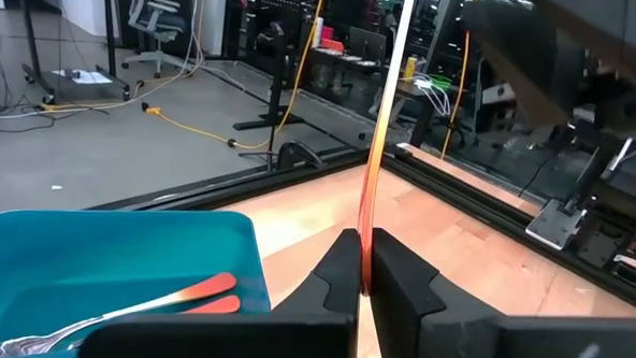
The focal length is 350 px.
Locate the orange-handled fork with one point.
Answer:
(371,189)

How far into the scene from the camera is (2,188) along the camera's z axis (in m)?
1.715

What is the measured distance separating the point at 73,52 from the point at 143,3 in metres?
0.857

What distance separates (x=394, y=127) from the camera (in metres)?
3.078

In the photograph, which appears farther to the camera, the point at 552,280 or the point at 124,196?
the point at 124,196

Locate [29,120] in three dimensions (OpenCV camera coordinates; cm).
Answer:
(-192.5, -38.7, 236.6)

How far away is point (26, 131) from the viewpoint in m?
2.230

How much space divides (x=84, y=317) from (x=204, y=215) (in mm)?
114

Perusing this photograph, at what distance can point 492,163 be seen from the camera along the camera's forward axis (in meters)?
3.240

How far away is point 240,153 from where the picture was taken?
258.8 cm

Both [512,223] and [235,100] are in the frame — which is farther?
[235,100]

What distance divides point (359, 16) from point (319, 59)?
1.566 m

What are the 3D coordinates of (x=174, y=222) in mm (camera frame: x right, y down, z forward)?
(-120, 36, 295)

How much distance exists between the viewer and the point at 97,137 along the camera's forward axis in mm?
2365

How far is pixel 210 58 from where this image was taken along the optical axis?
484.4 cm

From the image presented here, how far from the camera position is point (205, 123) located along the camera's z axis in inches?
116.45

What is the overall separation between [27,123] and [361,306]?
9.301ft
